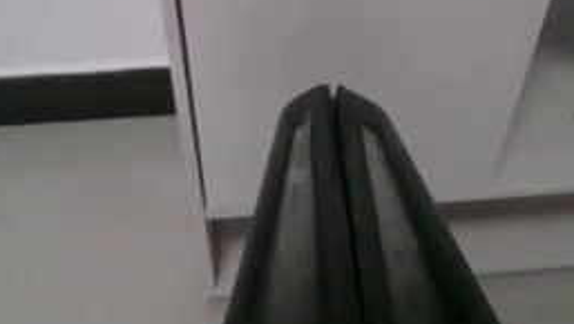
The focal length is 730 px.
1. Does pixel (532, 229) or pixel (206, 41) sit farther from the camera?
Pixel (532, 229).
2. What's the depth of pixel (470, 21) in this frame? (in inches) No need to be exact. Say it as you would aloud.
Sixteen inches.
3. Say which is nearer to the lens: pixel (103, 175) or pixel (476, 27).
Pixel (476, 27).
